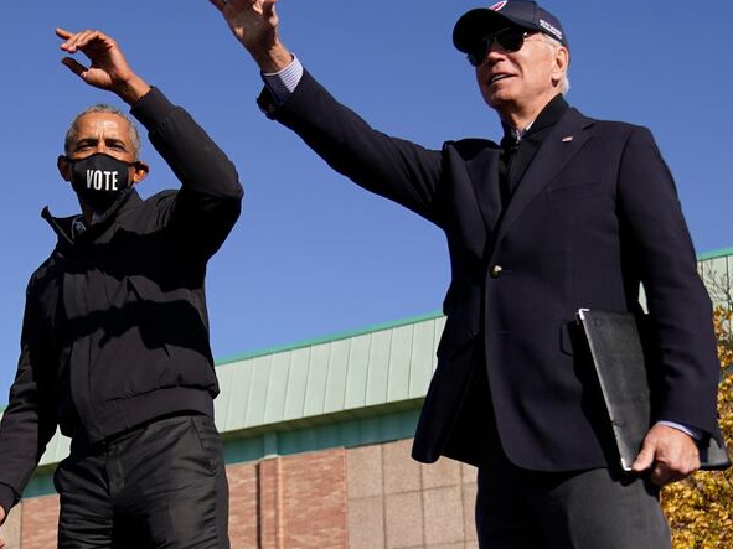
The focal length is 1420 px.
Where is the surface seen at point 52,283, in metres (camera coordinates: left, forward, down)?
(1.31, 5.94, 0.04)

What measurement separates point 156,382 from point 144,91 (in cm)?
111

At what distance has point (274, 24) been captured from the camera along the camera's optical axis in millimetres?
4494

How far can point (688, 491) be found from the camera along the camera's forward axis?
66.1ft

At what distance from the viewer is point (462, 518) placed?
2809 cm

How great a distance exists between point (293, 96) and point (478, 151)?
0.62 m

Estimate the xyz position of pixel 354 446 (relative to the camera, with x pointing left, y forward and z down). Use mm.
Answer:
(263, 30165, 3642)

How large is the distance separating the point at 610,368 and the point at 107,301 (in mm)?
2353

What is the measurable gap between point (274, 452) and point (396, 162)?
26947mm

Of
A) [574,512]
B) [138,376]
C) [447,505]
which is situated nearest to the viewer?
[574,512]

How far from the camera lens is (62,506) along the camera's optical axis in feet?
18.0

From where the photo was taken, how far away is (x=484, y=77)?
4499 mm

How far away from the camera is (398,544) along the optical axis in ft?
94.9

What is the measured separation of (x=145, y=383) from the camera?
5.35 metres

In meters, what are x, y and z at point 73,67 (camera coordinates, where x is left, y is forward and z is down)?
(1.12, 5.42, -0.79)

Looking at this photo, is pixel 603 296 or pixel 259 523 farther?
pixel 259 523

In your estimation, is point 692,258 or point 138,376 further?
point 138,376

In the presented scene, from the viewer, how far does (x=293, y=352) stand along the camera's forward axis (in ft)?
102

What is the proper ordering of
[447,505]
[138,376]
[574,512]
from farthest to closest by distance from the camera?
[447,505] → [138,376] → [574,512]

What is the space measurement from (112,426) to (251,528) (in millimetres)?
26271

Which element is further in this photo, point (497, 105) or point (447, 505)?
point (447, 505)

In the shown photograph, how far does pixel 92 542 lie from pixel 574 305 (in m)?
2.25

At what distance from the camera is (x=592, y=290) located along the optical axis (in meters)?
4.13
